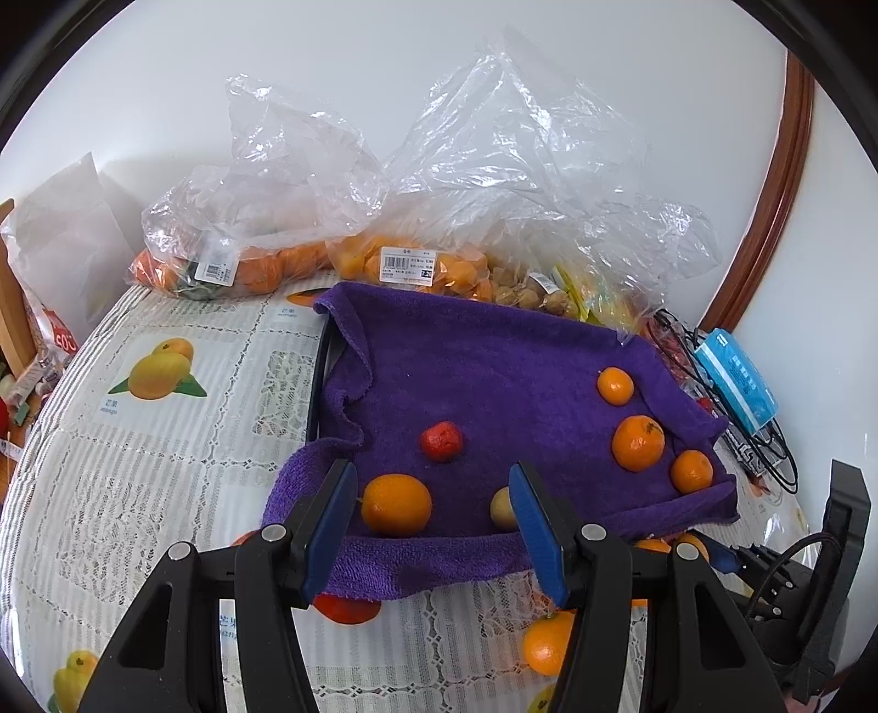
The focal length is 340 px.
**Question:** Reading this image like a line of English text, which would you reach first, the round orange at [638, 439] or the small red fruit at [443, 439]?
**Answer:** the small red fruit

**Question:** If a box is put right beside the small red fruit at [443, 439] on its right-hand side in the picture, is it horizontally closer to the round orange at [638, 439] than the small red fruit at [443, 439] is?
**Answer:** yes

